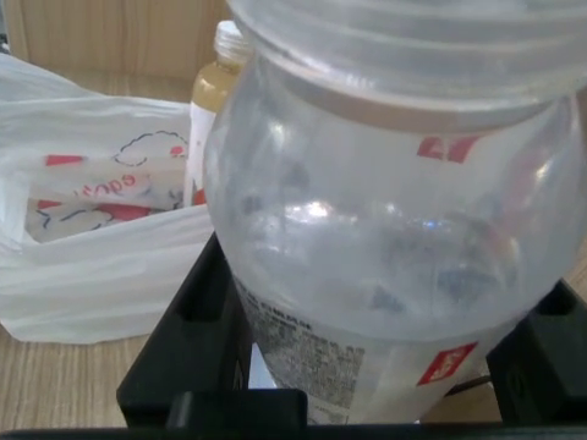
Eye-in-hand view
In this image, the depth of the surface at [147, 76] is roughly 66.9 cm.
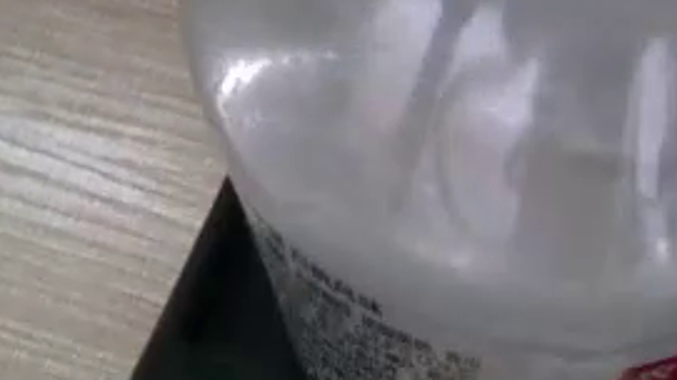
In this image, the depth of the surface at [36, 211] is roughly 23.7 cm.
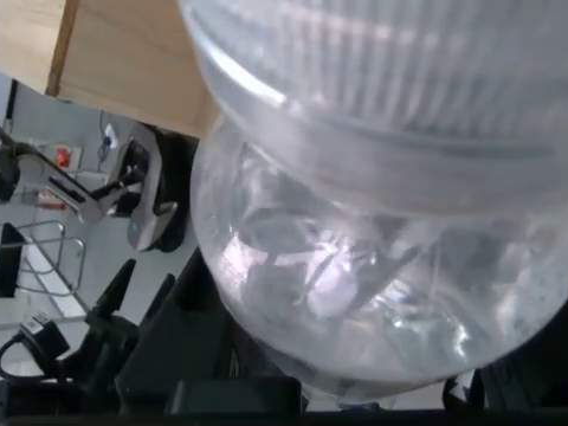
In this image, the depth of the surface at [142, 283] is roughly 228.3 cm.
